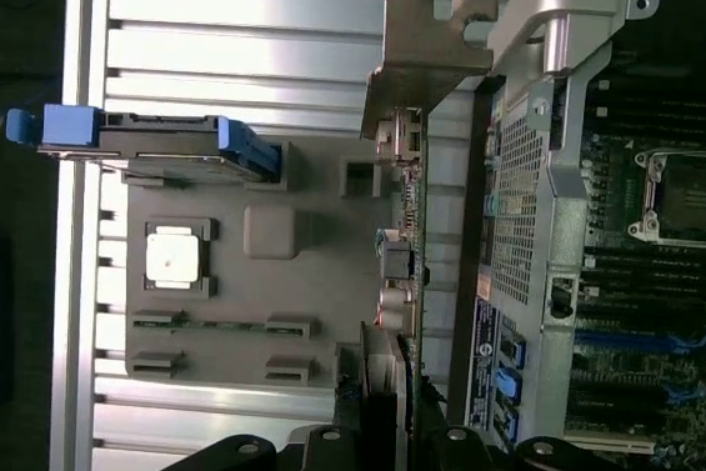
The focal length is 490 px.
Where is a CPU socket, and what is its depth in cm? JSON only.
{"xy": [697, 191], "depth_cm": 38.0}
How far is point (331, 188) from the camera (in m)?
0.40
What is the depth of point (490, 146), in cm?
37.3
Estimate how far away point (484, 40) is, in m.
0.40
